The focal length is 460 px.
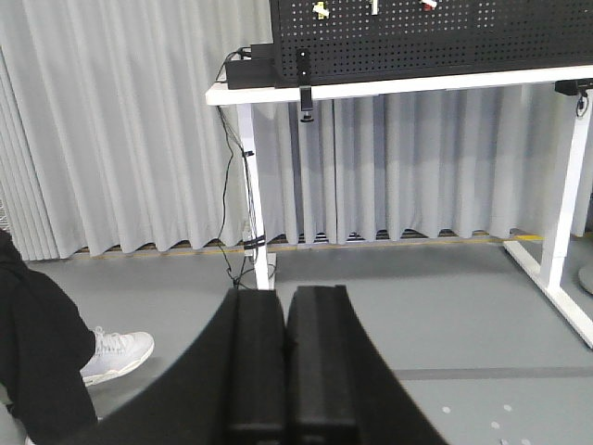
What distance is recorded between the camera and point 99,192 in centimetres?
208.2

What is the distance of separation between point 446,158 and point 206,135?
102.0 centimetres

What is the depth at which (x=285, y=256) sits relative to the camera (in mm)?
2047

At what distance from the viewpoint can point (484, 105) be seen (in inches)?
72.24

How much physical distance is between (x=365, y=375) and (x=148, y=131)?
1986 millimetres

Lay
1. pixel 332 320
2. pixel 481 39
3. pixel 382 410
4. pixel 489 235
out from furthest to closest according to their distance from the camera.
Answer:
1. pixel 489 235
2. pixel 481 39
3. pixel 332 320
4. pixel 382 410

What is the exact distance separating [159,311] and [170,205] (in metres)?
0.545

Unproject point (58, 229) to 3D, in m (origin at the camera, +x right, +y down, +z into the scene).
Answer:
(-1.021, 0.116, 2.077)

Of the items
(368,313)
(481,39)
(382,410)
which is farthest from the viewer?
(368,313)

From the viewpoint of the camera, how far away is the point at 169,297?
1809 mm

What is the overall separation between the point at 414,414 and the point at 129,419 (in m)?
0.043

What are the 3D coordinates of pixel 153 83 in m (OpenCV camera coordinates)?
(-0.541, -0.493, 1.883)

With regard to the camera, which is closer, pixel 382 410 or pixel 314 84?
pixel 382 410

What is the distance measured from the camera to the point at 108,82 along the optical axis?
1890mm

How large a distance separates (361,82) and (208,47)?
2.860 ft

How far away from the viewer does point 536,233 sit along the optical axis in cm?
203.0

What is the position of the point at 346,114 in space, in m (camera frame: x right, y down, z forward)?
(0.253, -0.364, 1.858)

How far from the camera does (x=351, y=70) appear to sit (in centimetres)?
113.9

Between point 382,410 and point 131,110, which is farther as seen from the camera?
point 131,110

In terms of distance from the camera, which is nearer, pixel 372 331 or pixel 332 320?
pixel 332 320

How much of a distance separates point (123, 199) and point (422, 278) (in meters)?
1.325

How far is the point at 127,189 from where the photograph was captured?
6.739 feet

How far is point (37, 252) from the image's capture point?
6.973 feet
